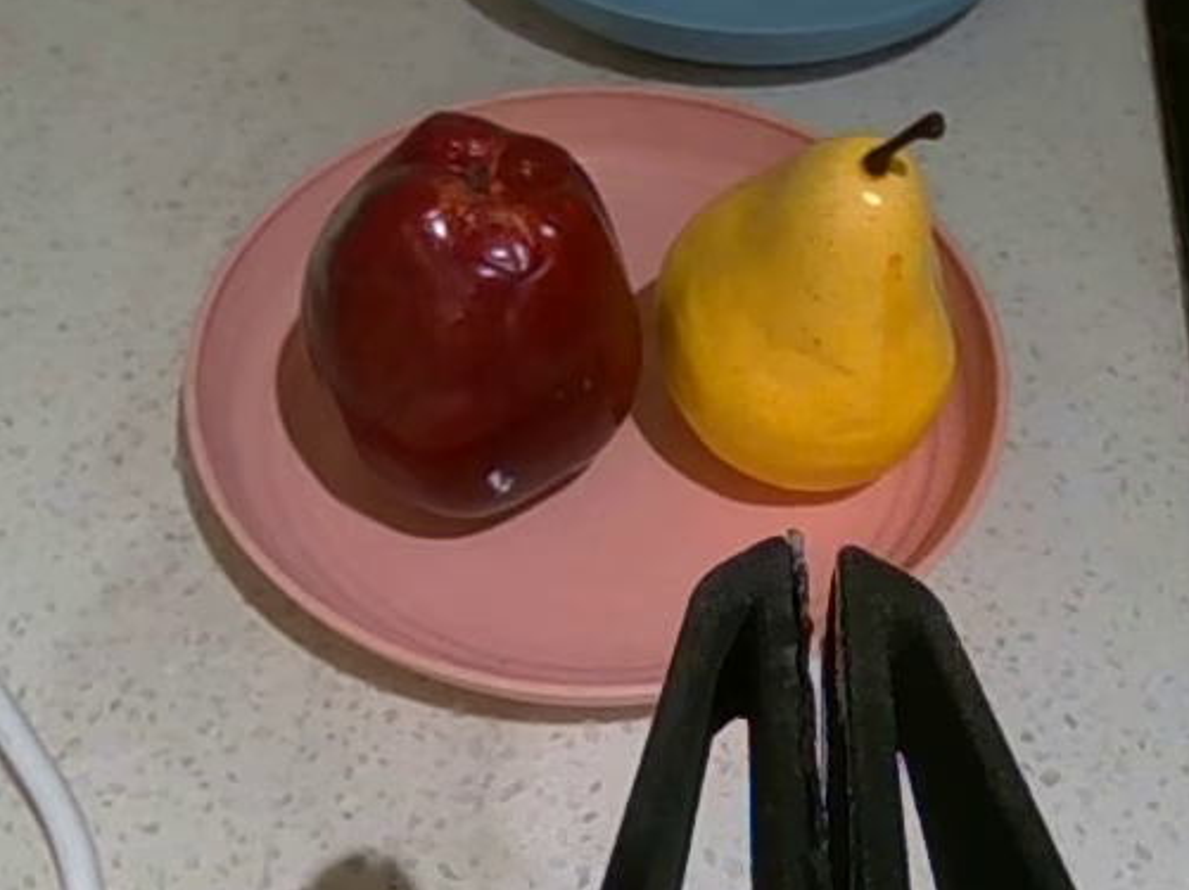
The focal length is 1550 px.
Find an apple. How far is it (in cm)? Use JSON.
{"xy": [468, 290], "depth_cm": 31.0}
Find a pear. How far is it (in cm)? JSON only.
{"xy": [805, 314], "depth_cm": 32.6}
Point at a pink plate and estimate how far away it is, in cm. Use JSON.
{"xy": [520, 606], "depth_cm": 34.4}
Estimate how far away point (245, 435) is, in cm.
35.5
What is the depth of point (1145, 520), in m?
0.367
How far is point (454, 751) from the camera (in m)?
0.328
